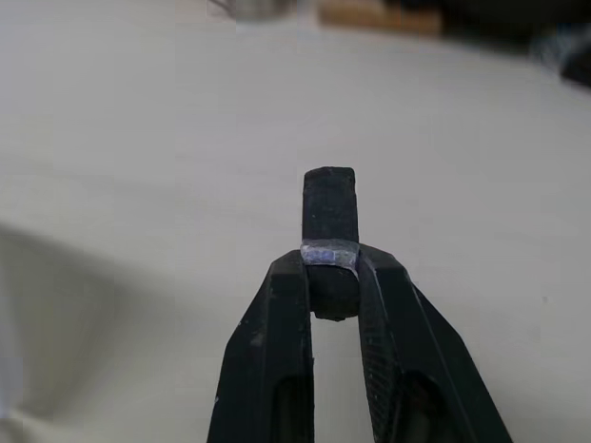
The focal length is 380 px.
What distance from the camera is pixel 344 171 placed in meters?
0.109

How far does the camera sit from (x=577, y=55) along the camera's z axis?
0.311 m

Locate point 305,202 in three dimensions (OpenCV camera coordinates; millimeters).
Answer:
(3, -5, 103)

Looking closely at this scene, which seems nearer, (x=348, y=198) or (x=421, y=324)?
(x=421, y=324)

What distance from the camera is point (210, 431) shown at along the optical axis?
0.054 meters

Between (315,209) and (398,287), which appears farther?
(315,209)

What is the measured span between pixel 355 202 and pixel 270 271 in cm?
3.4

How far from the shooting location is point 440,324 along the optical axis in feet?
0.224

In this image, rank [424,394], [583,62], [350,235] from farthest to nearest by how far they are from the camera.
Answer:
[583,62] → [350,235] → [424,394]

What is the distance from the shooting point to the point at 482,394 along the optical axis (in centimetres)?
5.9

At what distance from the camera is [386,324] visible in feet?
0.219

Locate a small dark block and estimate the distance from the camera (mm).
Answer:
(328,221), 98 mm

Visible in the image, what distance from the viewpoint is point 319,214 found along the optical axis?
0.099 m

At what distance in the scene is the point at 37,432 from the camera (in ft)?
0.461

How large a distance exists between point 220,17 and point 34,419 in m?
0.428

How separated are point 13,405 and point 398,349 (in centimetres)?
16.2

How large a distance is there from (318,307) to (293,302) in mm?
18

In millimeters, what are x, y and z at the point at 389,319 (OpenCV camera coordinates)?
(17, 18, 67)
